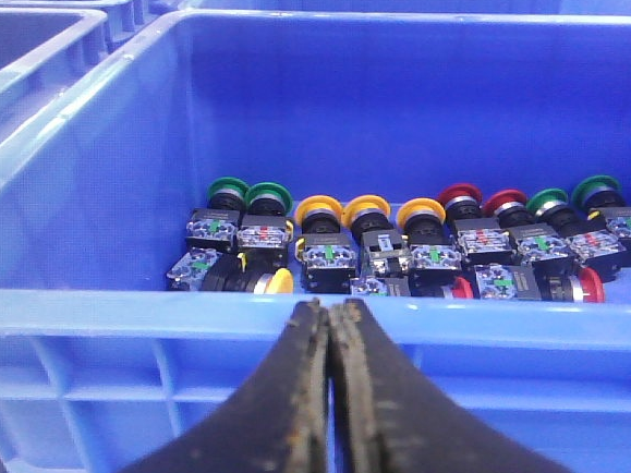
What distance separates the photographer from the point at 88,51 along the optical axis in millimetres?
360

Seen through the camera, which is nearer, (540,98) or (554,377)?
(554,377)

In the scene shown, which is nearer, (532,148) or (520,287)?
(520,287)

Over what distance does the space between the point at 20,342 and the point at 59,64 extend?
9.27 inches

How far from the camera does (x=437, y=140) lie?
42.4 centimetres

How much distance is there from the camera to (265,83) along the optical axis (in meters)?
0.40

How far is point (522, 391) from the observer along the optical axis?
0.477 ft

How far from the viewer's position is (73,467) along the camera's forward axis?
18.0 centimetres

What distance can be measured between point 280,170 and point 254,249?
0.10m

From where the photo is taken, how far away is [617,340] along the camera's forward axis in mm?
127

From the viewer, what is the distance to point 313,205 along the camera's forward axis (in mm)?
406

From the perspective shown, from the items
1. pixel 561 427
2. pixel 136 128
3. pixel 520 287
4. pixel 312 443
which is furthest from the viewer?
pixel 520 287

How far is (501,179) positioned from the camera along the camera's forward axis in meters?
0.44

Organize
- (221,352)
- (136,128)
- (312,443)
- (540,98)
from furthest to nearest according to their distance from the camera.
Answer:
(540,98) > (136,128) > (221,352) > (312,443)

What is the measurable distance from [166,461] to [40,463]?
15.0 cm

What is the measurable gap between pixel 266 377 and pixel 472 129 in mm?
376

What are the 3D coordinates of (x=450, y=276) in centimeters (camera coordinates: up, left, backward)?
(-2.7, -9.1, -36.0)

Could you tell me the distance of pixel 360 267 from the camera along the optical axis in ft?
1.23

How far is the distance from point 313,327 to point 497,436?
40 mm

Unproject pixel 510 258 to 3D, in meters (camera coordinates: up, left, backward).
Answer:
(-0.016, -0.137, -0.376)

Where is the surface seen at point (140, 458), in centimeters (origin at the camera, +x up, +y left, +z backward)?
(-6.9, 5.4, -17.3)

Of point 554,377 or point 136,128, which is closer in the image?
point 554,377

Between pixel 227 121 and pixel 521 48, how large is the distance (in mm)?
226
